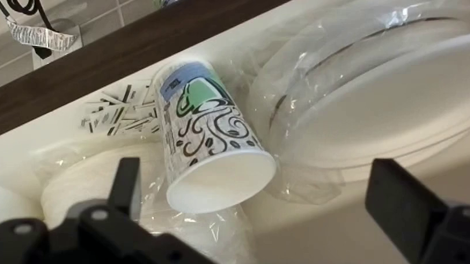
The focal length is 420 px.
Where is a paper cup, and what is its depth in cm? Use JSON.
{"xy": [220, 166], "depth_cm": 32.1}
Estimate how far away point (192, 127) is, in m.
0.319
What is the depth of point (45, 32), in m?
0.847
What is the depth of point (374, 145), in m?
0.465
